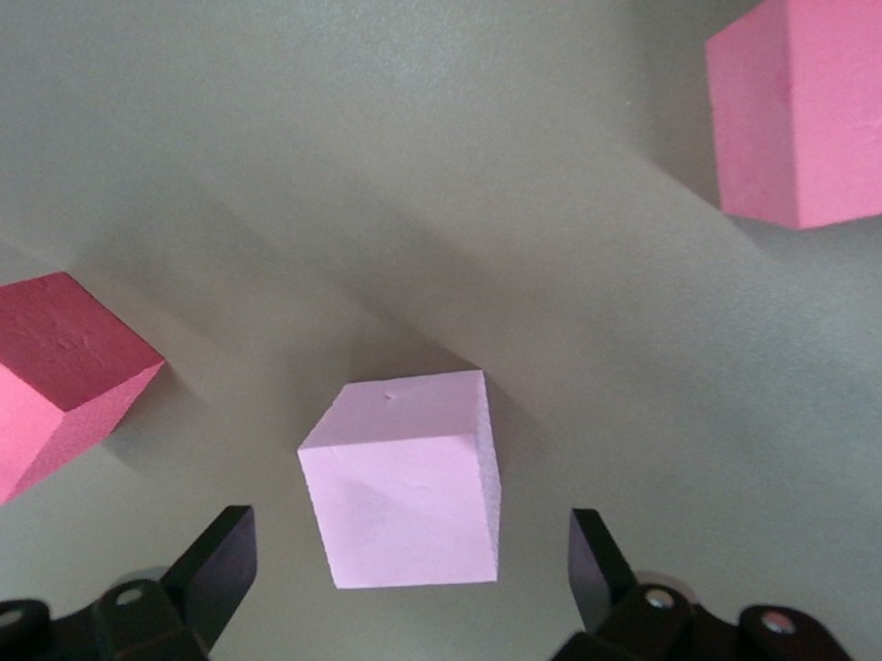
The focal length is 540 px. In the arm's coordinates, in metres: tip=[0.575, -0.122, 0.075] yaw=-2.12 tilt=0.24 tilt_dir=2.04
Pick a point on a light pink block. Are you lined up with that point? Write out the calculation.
Light pink block: pixel (400, 457)
Where the gripper would land: (422, 499)
Error right in the image ≈ -0.007 m
Error up in the image ≈ 0.016 m
Image right, in the arm's axes = (cos(yaw), sin(yaw)) = (cos(-2.12), sin(-2.12)) = (-0.522, -0.853)
Image up, in the arm's axes = (-sin(yaw), cos(yaw)) = (0.853, -0.522)
Move = error right × image right + error up × image up = -0.007 × (-0.522, -0.853) + 0.016 × (0.853, -0.522) = (0.017, -0.002) m
Target = tip + move = (0.575, -0.122) + (0.017, -0.002) = (0.592, -0.124) m
Distance to move = √(0.017² + (-0.002)²) = 0.017 m
Lined up (within 0.02 m)? 0.017 < 0.02, so yes
